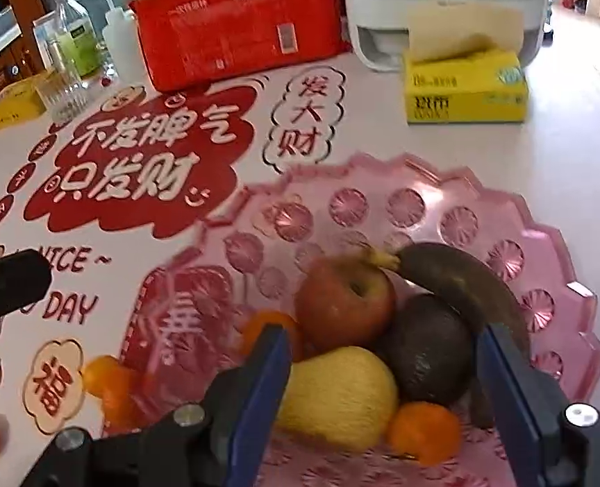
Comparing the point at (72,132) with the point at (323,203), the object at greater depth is the point at (72,132).
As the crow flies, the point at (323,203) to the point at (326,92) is 25 cm.
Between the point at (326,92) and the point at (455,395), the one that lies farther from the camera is the point at (326,92).
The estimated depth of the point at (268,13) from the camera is 51 cm.
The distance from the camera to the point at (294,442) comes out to 24 cm.
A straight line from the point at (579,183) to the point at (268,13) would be 44 cm long.
